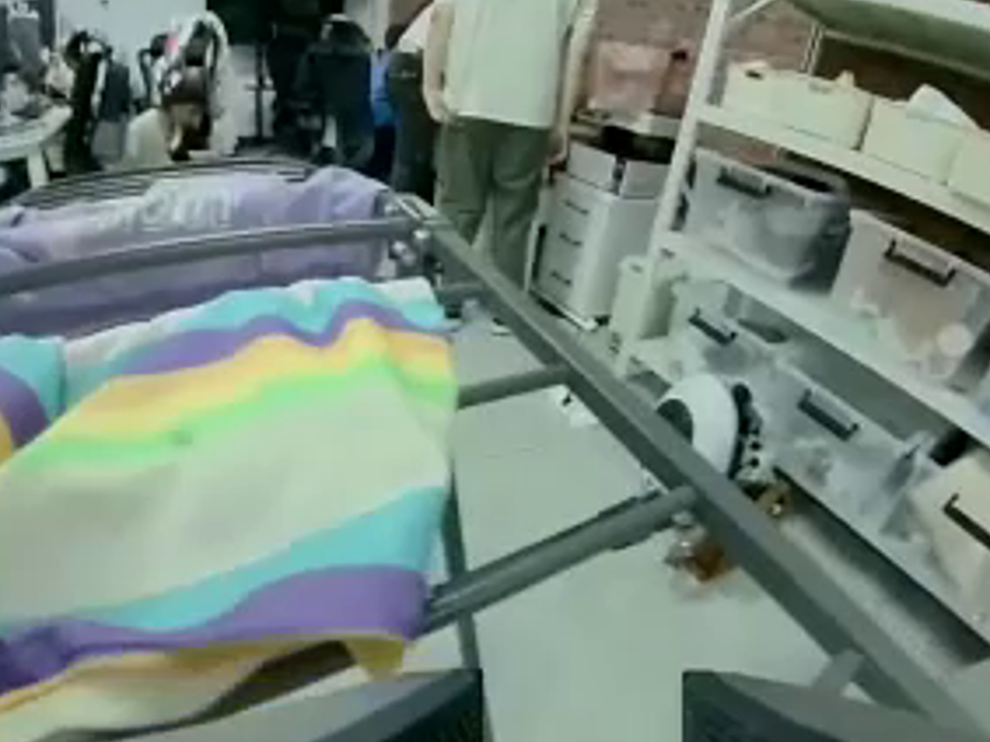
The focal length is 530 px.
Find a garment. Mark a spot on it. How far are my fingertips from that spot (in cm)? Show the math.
Where the fingertips would meet: at (545, 665), depth ≈ 10.7 cm
Garment: at (488, 166), depth ≈ 193.8 cm
Forward = object depth - fingertip depth = 193.8 - 10.7 = 183.1 cm
Right of the fingertips ≈ -34.4 cm
Down from the fingertips ≈ -102.7 cm
Distance = √(forward² + right² + down²) = √(183.1² + (-34.4)² + (-102.7)²) = 212.7 cm
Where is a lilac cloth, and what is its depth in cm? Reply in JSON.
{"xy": [271, 204], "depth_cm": 45.0}
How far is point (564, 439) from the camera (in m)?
1.688
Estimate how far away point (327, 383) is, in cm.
21.7
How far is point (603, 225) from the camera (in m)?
2.084
